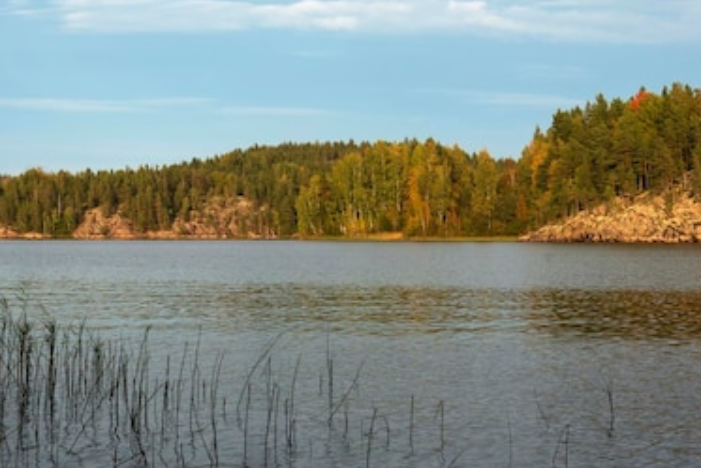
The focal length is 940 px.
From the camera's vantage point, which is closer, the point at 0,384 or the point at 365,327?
the point at 0,384

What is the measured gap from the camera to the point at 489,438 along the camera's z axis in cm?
2300

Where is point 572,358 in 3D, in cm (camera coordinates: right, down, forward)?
(864, 484, 3620)

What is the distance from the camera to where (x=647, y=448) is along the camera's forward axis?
72.0 ft

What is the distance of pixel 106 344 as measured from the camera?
38092 mm

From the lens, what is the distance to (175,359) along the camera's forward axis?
116 ft

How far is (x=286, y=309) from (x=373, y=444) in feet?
113

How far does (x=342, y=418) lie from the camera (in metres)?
25.4

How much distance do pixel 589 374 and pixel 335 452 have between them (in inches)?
534

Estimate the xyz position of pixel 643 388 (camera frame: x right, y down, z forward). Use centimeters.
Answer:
(940, 495, 2965)

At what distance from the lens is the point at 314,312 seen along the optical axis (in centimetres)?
5442

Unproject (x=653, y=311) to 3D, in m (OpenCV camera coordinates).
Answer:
(17.65, 4.51, 53.90)

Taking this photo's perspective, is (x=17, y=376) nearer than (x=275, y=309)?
Yes

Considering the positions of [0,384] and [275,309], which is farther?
[275,309]

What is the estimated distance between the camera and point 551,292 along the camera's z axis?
6835 centimetres

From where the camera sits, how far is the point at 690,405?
1059 inches

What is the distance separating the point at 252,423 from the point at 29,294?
4729 cm

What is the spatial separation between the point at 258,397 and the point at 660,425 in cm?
1145

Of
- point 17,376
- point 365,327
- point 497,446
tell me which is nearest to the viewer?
point 497,446

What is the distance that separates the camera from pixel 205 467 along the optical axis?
2051 cm

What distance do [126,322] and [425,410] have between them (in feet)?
83.0

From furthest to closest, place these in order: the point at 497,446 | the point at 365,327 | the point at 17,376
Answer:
the point at 365,327, the point at 17,376, the point at 497,446

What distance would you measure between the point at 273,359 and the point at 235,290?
3726cm
